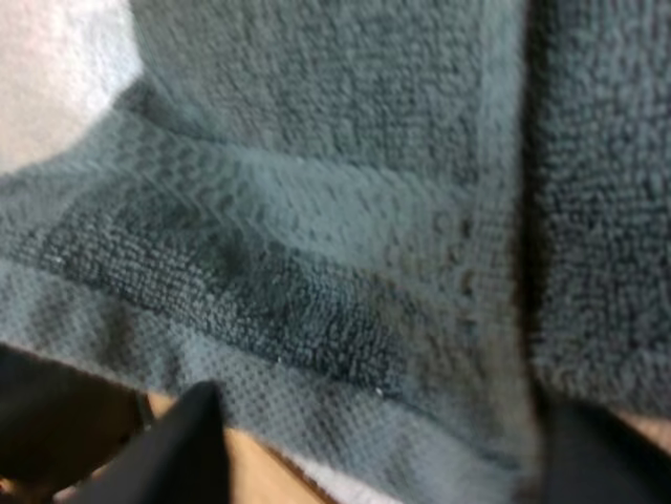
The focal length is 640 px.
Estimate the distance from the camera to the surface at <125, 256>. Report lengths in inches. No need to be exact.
6
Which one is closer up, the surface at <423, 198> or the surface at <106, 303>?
surface at <423, 198>
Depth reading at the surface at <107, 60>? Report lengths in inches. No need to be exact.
9
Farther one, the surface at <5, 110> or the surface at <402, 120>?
surface at <5, 110>
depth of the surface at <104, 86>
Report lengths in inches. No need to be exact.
9
